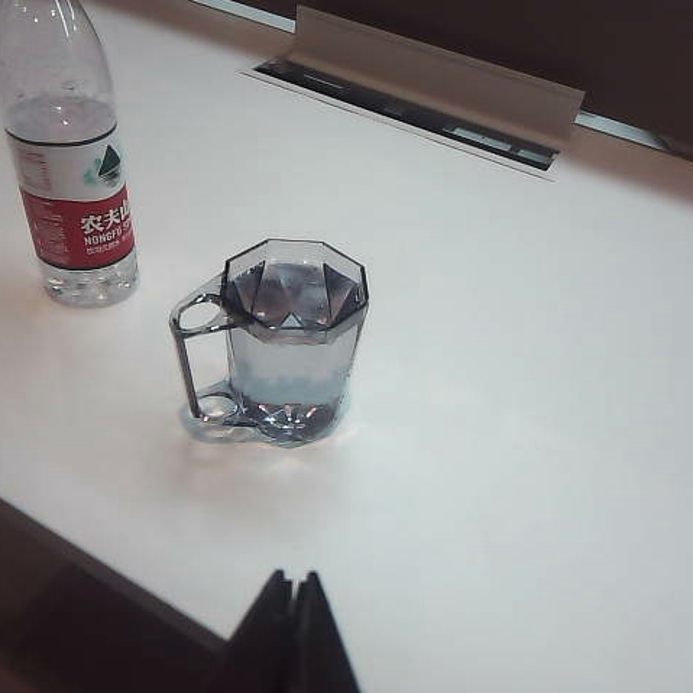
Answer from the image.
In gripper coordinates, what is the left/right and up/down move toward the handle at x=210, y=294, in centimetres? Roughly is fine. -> You'd move 7 cm to the left and 8 cm down.
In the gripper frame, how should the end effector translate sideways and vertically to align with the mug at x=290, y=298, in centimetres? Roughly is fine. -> In the gripper's frame, pointing the fingers straight at the mug at x=290, y=298 calls for a shift of 4 cm to the left and 10 cm down.
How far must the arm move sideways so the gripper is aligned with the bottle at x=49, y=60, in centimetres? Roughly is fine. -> It comes to 16 cm to the left.
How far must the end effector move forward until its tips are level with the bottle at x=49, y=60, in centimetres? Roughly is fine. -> 31 cm along the approach axis.
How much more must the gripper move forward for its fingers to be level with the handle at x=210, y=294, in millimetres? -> Close to 243 mm.
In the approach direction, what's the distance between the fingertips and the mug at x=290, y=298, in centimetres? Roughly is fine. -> 28 cm ahead.
